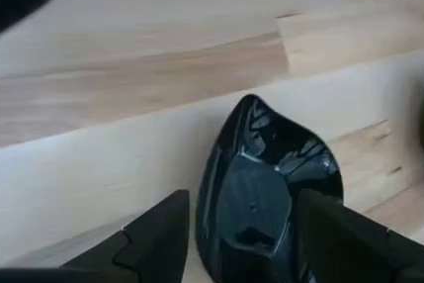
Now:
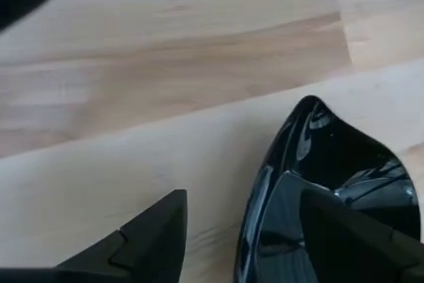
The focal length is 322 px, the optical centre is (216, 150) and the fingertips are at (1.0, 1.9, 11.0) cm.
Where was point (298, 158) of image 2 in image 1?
[246, 143]
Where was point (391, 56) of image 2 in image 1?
[324, 65]
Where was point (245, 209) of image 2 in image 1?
[202, 178]
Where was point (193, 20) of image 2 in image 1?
[164, 40]
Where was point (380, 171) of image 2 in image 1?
[303, 151]
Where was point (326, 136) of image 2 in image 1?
[265, 125]
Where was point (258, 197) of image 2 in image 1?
[210, 168]
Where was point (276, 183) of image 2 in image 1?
[231, 162]
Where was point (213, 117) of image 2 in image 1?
[180, 112]
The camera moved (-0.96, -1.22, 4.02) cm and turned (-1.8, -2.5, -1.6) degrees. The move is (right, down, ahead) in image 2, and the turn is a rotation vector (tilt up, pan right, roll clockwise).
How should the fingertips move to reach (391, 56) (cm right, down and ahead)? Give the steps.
In image 1: (324, 65)
Lens distortion: small
Without the rotation = (324, 65) rotated by (1.8, 2.5, 1.6) degrees = (343, 56)
Disparity in x = 343 − 391 = -48 px
Pixels from centre = 343 − 216 = 127 px
Depth = (focal length × move right − pixels from centre × move ahead) / disparity = (322 × (-0.96) − 127 × 4.02) / (-48) = (-309.12 − 510.54) / (-48) = -819.66 / (-48) = 17.1 cm
Right of the camera = (x − centre x) × depth / focal length = (391 − 216) × 17.1 / 322 = 9.3 cm
Down from the camera = (y − centre y) × depth / focal length = (56 − 150) × 17.1 / 322 = -5.0 cm
Offset = (right, down, depth) − fingertips = (9.3, -5.0, 17.1) − (1.0, 1.9, 11.0) = (8.3, -6.9, 6.1) cm
If I closed now, would that point be between the fingertips? no
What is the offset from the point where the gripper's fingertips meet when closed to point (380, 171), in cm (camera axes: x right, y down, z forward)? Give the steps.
In image 1: (303, 151)
Lens distortion: small
Without the rotation = (303, 151) rotated by (1.8, 2.5, 1.6) degrees = (318, 143)
Disparity in x = 318 − 380 = -62 px
Pixels from centre = 318 − 216 = 102 px
Depth = (focal length × move right − pixels from centre × move ahead) / disparity = (322 × (-0.96) − 102 × 4.02) / (-62) = (-309.12 − 410.04) / (-62) = -719.16 / (-62) = 11.6 cm
Right of the camera = (x − centre x) × depth / focal length = (380 − 216) × 11.6 / 322 = 5.9 cm
Down from the camera = (y − centre y) × depth / focal length = (171 − 150) × 11.6 / 322 = 0.8 cm
Offset = (right, down, depth) − fingertips = (5.9, 0.8, 11.6) − (1.0, 1.9, 11.0) = (4.9, -1.1, 0.6) cm
If I closed now, would that point be between the fingertips? maybe
